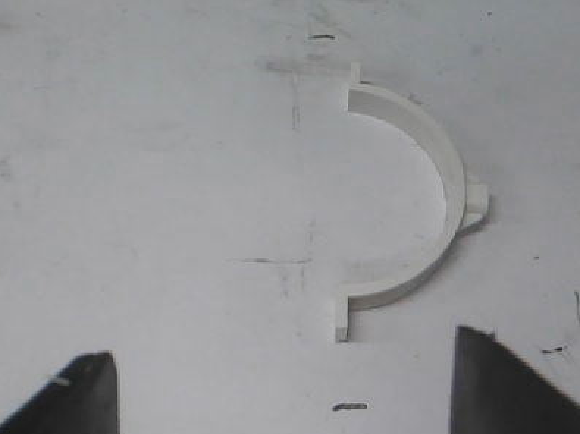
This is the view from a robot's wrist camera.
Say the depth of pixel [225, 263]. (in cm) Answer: 36.5
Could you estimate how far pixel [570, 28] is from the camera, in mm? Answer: 426
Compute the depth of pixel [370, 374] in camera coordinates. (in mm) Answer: 339
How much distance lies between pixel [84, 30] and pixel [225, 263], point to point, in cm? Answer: 17.8
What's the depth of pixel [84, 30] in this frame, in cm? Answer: 43.3
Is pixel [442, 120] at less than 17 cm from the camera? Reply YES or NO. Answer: NO
